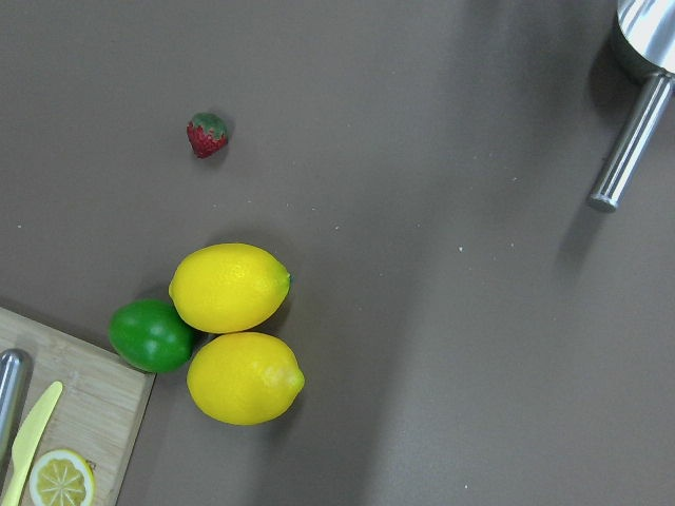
<question>How wide should I open the fingers to get around the strawberry near [207, 132]? Give it in centimetres. Leave out the unit.</question>
<answer>3.1</answer>
